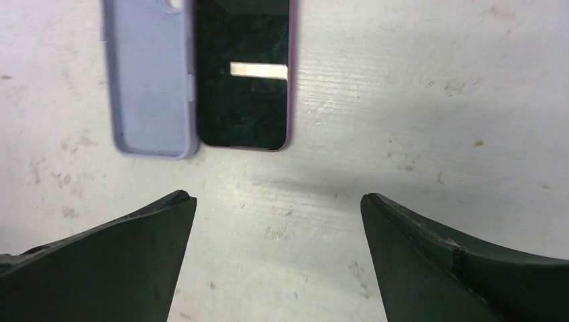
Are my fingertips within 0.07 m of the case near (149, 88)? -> No.
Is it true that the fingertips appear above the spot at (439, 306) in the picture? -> Yes.
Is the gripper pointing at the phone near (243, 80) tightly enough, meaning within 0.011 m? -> No.
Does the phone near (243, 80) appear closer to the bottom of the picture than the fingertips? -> No.
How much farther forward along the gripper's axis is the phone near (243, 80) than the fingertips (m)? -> It's 0.088 m.
